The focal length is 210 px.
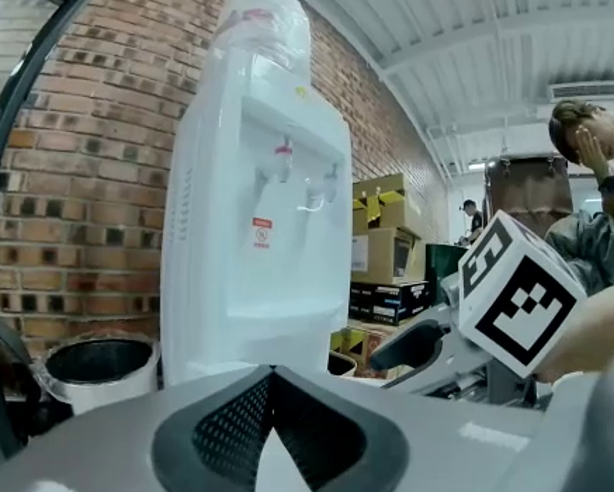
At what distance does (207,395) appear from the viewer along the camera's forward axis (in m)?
0.064

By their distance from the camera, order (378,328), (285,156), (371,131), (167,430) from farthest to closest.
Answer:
1. (371,131)
2. (378,328)
3. (285,156)
4. (167,430)

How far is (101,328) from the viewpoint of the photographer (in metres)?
0.367

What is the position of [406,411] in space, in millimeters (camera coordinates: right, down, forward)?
(38, 57, 61)

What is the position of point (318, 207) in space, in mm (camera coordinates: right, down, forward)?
(22, -73, 399)

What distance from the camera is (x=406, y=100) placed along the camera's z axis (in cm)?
287.7

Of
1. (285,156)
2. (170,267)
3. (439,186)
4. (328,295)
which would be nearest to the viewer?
(285,156)

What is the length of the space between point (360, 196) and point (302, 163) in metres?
0.660

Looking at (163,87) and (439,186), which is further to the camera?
(439,186)

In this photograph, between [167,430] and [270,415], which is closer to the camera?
[167,430]

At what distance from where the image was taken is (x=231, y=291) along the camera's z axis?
0.851 ft

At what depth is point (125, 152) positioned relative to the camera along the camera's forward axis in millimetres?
433

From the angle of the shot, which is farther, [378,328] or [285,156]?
[378,328]

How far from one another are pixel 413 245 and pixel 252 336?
1.002 m

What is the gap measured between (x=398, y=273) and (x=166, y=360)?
2.856ft

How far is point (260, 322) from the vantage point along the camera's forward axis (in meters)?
0.248

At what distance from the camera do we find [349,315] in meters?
0.976

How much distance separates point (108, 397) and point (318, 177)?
55.3cm

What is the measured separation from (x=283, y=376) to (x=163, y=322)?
15.49 inches

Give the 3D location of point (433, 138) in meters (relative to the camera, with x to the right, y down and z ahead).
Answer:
(2.407, -2.011, 3.607)

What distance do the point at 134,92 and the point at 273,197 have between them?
2.012 feet

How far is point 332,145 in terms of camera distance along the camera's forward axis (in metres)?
0.386

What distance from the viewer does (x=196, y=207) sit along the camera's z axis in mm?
251
